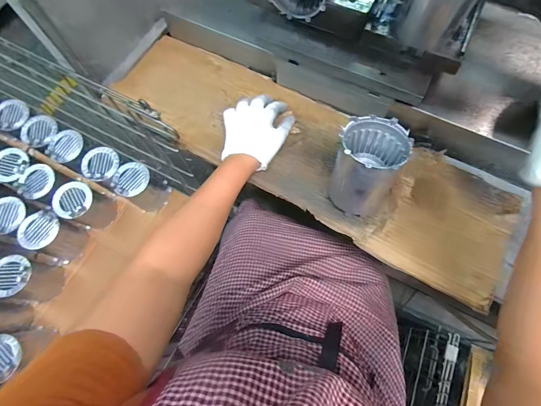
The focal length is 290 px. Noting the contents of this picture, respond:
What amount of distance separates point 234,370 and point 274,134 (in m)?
0.35

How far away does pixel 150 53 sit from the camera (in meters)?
0.61

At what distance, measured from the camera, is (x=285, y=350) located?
0.41 meters

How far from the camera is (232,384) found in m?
0.26

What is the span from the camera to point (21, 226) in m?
0.66

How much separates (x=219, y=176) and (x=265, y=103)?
0.528 feet

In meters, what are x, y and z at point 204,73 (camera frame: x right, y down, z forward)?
(-0.129, -0.257, 0.586)

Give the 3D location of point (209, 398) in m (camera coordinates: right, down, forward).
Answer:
(-0.051, 0.167, 0.243)

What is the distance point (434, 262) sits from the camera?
445mm

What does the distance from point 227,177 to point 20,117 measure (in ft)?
2.19

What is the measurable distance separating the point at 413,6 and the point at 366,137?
18.6 cm

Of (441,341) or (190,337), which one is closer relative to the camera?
(190,337)

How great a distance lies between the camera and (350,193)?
0.42 metres

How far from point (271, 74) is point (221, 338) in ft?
1.60

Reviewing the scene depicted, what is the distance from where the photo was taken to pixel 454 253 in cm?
44.8

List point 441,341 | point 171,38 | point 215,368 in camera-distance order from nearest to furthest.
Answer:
point 215,368, point 171,38, point 441,341

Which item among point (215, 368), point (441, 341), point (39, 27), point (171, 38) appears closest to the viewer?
point (215, 368)

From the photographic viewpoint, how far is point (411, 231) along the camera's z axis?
0.46 metres

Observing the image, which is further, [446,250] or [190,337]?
[190,337]

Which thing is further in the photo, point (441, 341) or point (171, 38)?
point (441, 341)

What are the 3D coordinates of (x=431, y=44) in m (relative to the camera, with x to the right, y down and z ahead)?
(0.237, -0.232, 0.425)

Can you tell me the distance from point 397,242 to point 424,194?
0.319ft

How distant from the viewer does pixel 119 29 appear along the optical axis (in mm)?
564
